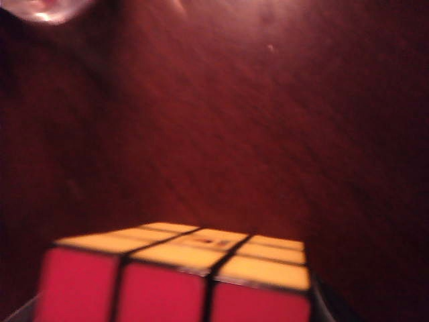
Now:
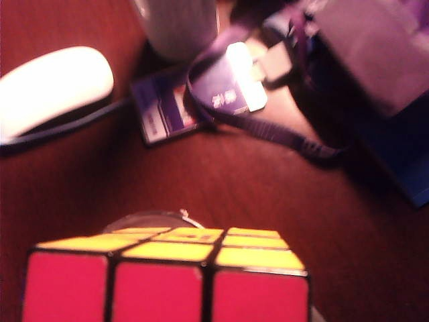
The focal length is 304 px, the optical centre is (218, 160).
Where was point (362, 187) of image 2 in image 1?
out of view
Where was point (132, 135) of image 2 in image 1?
out of view
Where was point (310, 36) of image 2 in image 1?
out of view
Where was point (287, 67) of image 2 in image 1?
out of view
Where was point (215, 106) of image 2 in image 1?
out of view
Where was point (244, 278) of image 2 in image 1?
moved
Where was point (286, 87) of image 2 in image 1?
out of view
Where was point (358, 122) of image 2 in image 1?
out of view
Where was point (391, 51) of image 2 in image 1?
out of view
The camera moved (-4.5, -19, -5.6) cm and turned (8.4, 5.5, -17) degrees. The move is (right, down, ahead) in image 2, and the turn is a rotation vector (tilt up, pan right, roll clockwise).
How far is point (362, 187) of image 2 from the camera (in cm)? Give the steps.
Match in image 1: out of view, so can't triangulate
Estimated depth ~ 22.8 cm
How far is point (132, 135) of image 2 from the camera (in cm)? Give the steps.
Match in image 1: out of view, so can't triangulate
Estimated depth ~ 25.8 cm
